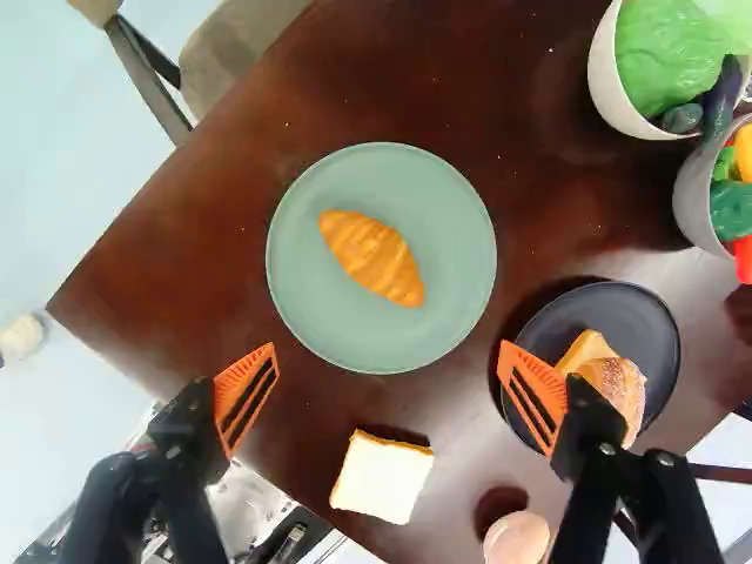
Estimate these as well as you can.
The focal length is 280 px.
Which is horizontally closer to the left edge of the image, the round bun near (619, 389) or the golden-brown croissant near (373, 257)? the golden-brown croissant
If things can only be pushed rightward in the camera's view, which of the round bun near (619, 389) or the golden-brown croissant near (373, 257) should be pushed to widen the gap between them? the round bun
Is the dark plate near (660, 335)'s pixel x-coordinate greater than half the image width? yes
